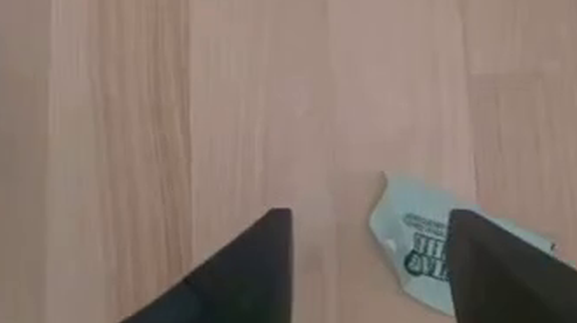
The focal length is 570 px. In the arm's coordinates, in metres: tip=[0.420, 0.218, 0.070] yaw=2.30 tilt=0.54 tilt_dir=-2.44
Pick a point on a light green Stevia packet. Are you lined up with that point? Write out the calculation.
Light green Stevia packet: at (408, 222)
Going straight down, the gripper lands at: (340, 240)
Error right in the picture ≈ 0.022 m
Error up in the picture ≈ 0.006 m
Picture right, in the arm's axes = (cos(yaw), sin(yaw)) = (cos(2.30), sin(2.30)) = (-0.666, 0.746)
Picture up, in the arm's axes = (-sin(yaw), cos(yaw)) = (-0.746, -0.666)
Move = error right * picture right + error up * picture up = 0.022 * (-0.666, 0.746) + 0.006 * (-0.746, -0.666) = (-0.019, 0.012) m
Target = tip + move = (0.420, 0.218) + (-0.019, 0.012) = (0.401, 0.230) m
Length of the move = sqrt((-0.019)^2 + 0.012^2) = 0.022 m
Lined up (within 0.02 m)? 0.022 >= 0.02, so no
